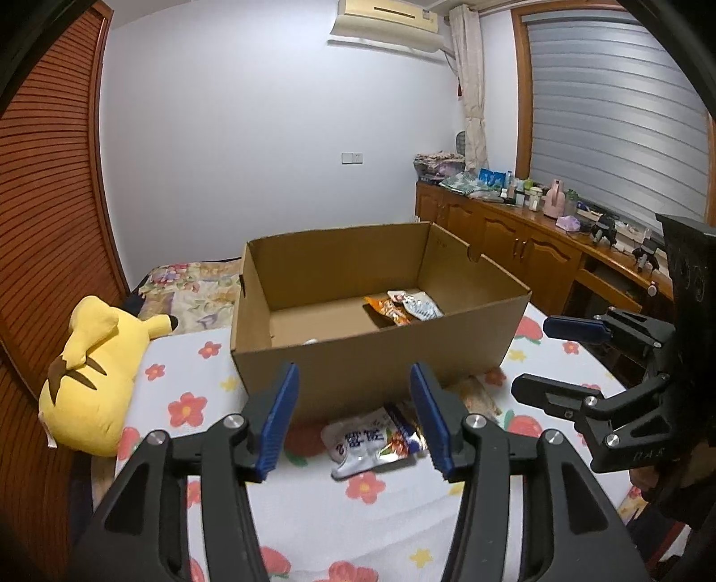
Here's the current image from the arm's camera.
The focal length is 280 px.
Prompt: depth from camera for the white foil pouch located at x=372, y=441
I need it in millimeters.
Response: 230

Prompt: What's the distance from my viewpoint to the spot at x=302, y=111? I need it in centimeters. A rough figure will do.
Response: 160

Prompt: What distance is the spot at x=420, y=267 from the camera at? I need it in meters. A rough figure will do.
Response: 0.48

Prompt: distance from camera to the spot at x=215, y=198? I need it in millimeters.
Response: 1710

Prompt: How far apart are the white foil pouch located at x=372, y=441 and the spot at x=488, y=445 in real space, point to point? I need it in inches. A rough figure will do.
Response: 7

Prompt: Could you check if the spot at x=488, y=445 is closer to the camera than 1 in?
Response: No.

